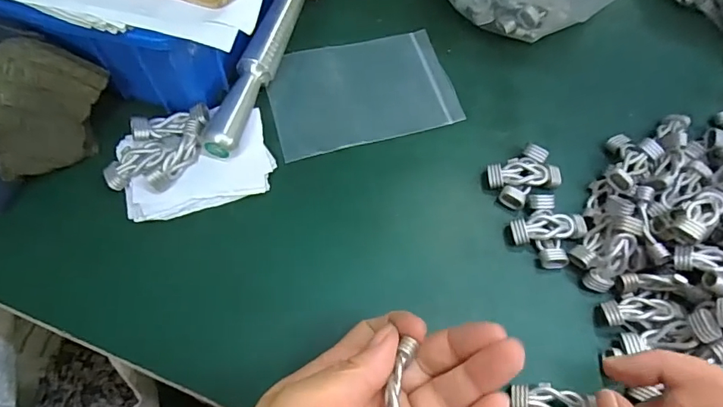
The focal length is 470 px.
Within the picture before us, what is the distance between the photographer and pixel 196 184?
27.0cm

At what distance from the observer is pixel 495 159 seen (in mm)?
300

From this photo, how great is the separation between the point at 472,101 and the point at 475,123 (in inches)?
0.68

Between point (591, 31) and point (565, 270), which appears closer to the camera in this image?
point (565, 270)

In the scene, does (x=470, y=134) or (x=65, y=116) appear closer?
(x=65, y=116)

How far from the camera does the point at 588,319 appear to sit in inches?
10.48

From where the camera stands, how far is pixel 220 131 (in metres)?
0.267

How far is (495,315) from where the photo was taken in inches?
10.46

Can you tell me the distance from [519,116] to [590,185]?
0.064 m

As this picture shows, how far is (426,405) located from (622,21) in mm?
330

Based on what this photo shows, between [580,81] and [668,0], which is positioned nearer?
[580,81]

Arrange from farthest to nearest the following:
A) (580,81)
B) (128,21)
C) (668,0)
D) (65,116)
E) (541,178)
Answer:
(668,0) > (580,81) > (541,178) > (65,116) > (128,21)

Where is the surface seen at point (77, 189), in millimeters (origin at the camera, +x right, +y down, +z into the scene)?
(-168, -8, 277)

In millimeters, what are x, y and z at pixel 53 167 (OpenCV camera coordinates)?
(-174, -20, 264)

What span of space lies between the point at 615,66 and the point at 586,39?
0.098ft

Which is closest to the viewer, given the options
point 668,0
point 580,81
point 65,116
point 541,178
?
point 65,116

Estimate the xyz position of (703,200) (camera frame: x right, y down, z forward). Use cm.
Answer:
(19.1, -0.2, 26.1)

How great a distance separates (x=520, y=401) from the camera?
236 mm

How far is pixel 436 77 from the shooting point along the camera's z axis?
1.060 ft

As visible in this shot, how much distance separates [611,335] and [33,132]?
0.330 meters

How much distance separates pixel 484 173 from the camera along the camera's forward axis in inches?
11.58

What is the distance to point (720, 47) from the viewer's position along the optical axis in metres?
0.359

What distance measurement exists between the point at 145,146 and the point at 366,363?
0.578 feet
